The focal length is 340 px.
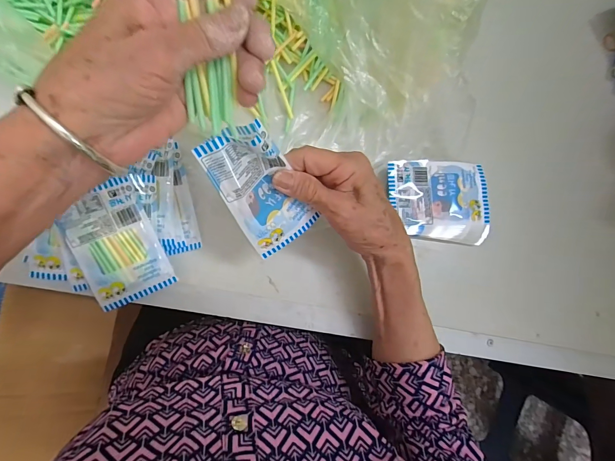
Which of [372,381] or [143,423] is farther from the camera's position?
[372,381]

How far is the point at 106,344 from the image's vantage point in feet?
1.54

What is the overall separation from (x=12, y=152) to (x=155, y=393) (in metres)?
0.21

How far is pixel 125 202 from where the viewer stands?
0.29 metres

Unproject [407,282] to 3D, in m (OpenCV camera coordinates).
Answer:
(0.083, 0.043, 0.283)

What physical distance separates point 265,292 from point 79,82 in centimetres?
24.0

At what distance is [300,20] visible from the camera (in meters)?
0.28

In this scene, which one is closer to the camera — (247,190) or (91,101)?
(91,101)

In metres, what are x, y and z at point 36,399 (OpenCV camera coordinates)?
(-0.336, 0.210, 0.421)

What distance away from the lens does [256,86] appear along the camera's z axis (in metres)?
0.19

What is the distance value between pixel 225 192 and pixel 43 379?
15.69 inches

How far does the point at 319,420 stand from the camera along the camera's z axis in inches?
10.71

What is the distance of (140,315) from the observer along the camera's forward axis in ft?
1.56

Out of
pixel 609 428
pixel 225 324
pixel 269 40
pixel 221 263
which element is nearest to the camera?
pixel 269 40

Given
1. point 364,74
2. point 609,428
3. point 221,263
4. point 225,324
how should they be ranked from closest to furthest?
point 364,74 → point 221,263 → point 225,324 → point 609,428

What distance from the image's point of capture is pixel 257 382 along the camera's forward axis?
307mm

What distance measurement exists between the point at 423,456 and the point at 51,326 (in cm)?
45.6

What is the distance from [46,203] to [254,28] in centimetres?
14.9

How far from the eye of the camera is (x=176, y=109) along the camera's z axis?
199mm

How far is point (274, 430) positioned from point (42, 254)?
249 millimetres

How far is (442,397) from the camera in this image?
0.29 metres

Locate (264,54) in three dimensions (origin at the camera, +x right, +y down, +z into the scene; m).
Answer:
(-0.025, -0.102, 0.196)

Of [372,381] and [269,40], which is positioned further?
[372,381]
